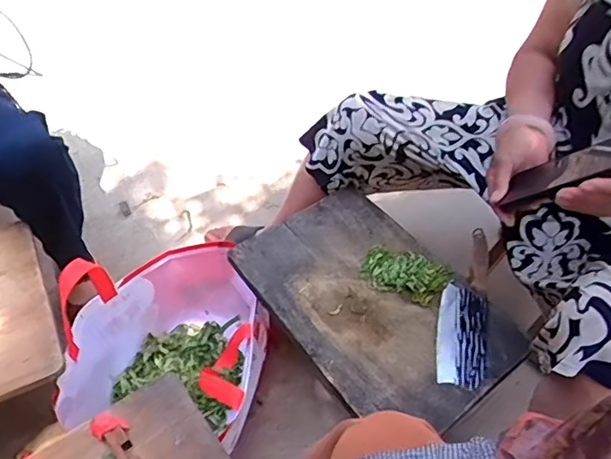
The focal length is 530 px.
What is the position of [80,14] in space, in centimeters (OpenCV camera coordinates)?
(-86.3, -82.3, 201.9)

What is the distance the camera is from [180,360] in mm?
1055

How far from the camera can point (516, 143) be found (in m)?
0.818

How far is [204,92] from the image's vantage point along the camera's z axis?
1867 millimetres

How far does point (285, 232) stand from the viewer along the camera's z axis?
979mm

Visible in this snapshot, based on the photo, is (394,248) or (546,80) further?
(394,248)

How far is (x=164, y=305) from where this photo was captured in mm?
1210

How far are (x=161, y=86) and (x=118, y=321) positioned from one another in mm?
1163

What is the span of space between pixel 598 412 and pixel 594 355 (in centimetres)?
37.0

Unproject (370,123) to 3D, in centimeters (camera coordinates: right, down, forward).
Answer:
(11.4, -18.6, 93.1)

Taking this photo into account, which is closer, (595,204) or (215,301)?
(595,204)

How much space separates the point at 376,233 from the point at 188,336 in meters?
0.471

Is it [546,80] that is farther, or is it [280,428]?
[280,428]

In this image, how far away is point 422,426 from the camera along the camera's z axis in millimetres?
553

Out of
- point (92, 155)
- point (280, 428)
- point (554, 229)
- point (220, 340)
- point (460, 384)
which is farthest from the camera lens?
point (92, 155)

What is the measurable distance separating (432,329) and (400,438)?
12.54 inches

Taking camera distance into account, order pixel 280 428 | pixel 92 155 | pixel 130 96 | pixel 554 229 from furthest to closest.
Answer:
pixel 130 96 > pixel 92 155 > pixel 280 428 > pixel 554 229

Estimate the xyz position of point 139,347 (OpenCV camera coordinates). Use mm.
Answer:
(-339, 241, 1081)

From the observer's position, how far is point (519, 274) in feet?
2.743

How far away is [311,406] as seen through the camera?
1051 millimetres

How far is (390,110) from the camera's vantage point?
0.931m

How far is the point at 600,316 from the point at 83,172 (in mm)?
1362

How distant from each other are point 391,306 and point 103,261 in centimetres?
78.2
